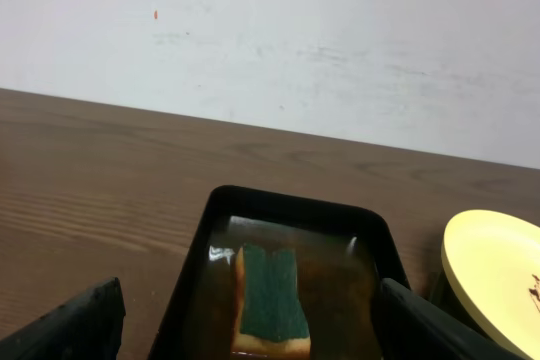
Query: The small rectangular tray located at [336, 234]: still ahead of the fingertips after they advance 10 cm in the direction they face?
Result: Yep
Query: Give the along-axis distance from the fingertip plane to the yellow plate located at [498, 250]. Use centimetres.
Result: About 20.6 cm
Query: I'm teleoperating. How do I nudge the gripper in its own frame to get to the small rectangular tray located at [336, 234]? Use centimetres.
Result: Right by 9.9 cm, down by 14.3 cm and forward by 23.1 cm
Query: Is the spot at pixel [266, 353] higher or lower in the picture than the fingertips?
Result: Lower
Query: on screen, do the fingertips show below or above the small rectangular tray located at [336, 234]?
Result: Below
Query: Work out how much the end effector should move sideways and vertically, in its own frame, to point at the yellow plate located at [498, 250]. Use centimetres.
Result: Right by 26.8 cm and down by 14.6 cm
